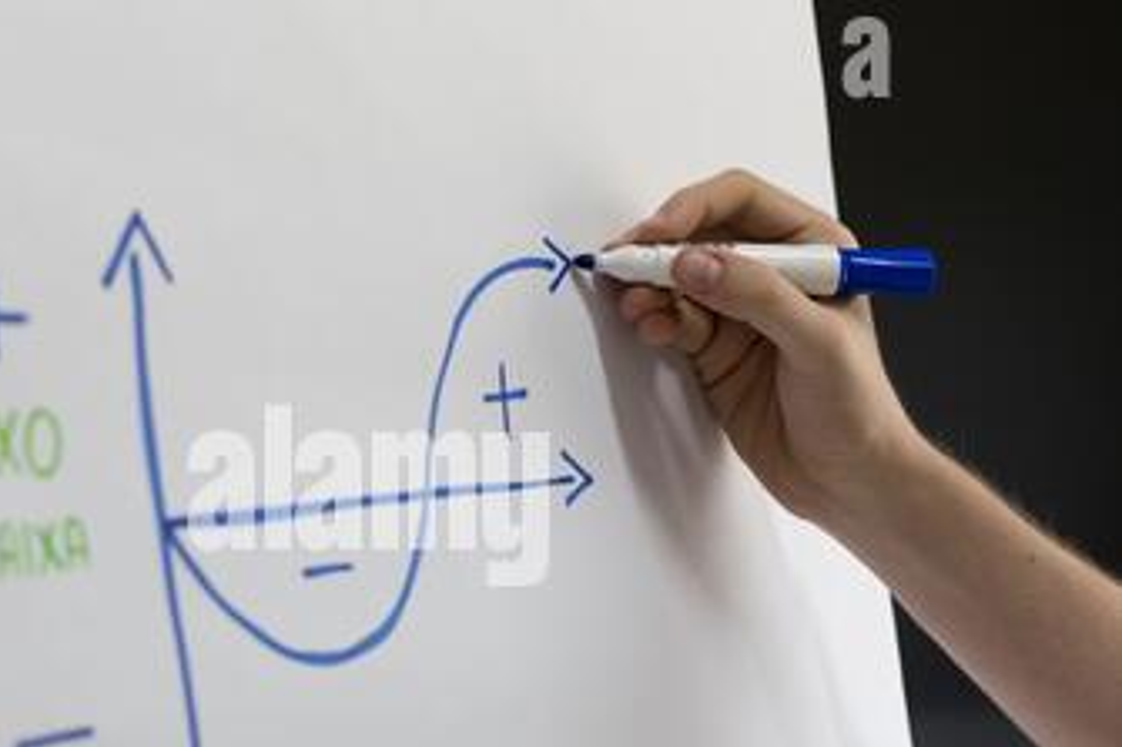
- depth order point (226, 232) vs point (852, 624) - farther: point (852, 624)
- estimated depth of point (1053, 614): 998 mm
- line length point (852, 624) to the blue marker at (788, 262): 171 mm
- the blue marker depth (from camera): 951 mm
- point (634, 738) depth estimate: 912 mm
